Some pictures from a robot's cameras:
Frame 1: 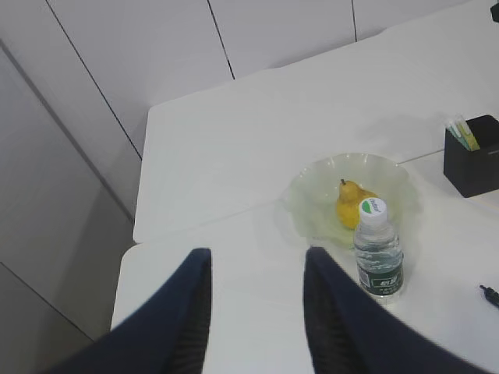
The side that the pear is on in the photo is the right.
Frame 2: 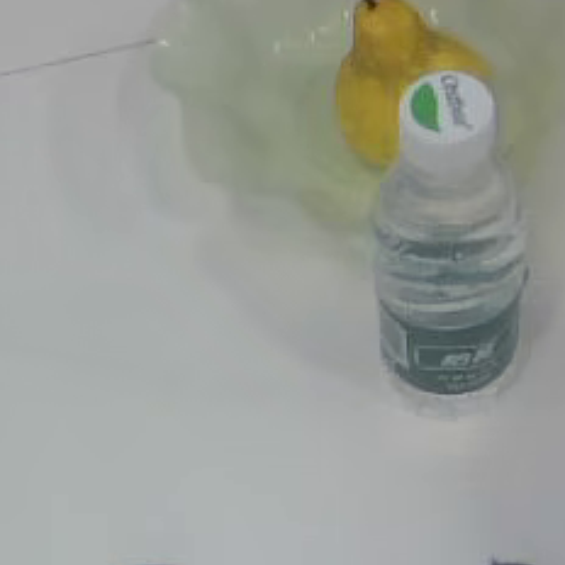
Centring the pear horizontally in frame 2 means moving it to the left.
